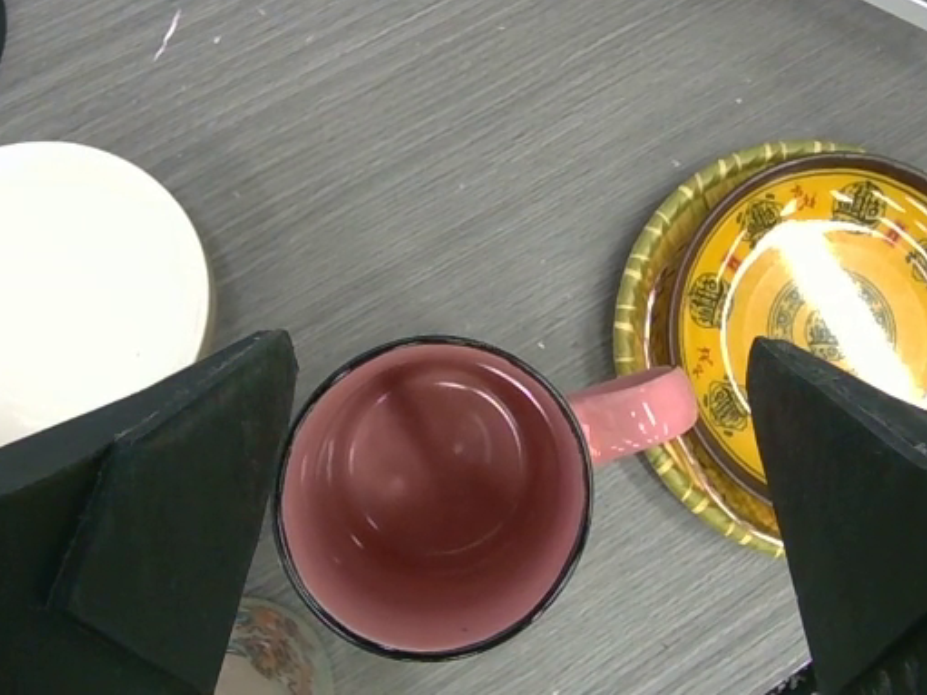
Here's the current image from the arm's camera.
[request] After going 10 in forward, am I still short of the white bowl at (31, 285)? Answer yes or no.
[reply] no
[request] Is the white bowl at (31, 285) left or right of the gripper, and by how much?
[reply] Around 186 mm left.
